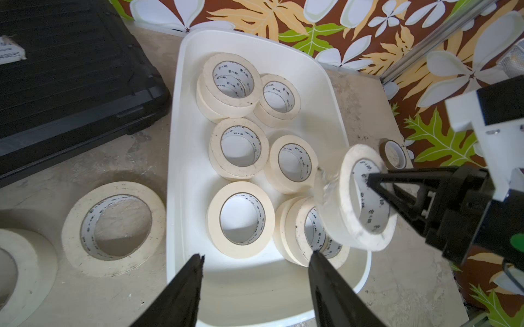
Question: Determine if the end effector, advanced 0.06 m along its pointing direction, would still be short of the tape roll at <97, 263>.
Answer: Yes.

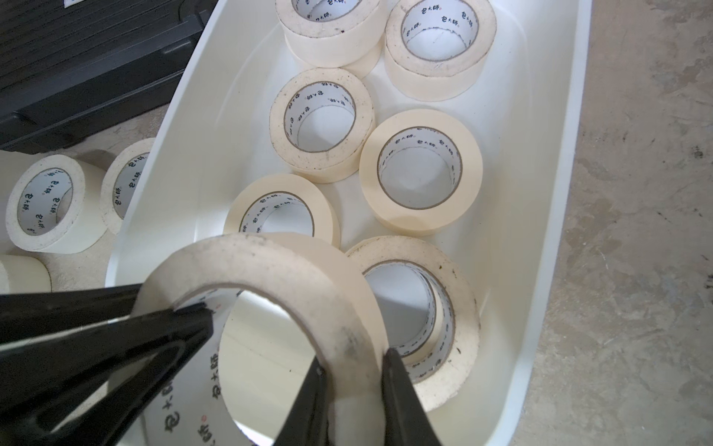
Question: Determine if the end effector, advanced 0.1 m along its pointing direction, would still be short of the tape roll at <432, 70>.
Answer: Yes.

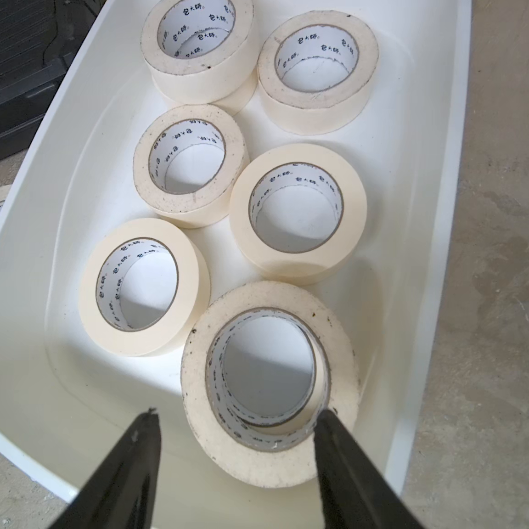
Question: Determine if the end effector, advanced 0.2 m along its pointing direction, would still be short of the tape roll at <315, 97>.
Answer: Yes.

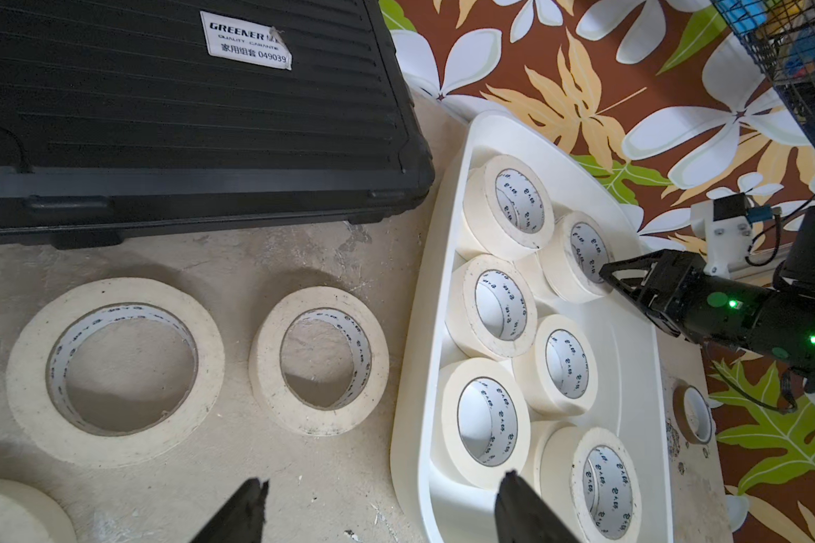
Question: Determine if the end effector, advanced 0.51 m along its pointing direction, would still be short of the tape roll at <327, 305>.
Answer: No.

